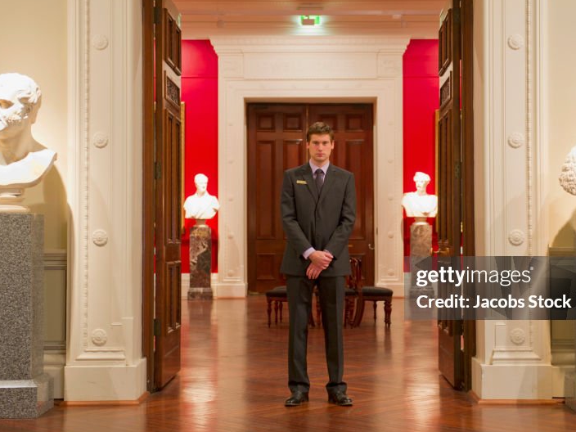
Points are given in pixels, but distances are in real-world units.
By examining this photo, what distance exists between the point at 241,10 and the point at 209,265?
4.18 meters

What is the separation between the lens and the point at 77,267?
5.68 metres

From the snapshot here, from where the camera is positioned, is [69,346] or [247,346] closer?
[69,346]

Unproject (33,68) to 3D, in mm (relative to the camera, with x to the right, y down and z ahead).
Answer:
(-1774, -1030, 5805)

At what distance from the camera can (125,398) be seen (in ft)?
18.4

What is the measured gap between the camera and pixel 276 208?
14.5 metres

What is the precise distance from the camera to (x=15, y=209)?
5319mm

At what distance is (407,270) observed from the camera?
13.6 meters

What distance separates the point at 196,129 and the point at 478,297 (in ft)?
30.2

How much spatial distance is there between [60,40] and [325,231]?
229 centimetres

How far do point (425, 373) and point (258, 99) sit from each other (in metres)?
8.16

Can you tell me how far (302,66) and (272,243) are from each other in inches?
123

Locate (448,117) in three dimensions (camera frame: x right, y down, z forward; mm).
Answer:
(1243, -762, 6319)

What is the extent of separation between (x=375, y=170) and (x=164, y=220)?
8.06m

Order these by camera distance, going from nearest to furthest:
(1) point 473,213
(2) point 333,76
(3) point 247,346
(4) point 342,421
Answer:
(4) point 342,421
(1) point 473,213
(3) point 247,346
(2) point 333,76

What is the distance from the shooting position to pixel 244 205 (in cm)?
1397

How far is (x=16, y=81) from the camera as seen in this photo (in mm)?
5235

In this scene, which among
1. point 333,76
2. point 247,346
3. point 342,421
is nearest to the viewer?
point 342,421

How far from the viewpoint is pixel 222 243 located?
45.9ft

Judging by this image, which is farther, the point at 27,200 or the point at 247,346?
the point at 247,346

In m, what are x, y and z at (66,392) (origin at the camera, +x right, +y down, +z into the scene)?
(-1.49, 1.19, 5.65)

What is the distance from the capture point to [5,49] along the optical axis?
5821 mm
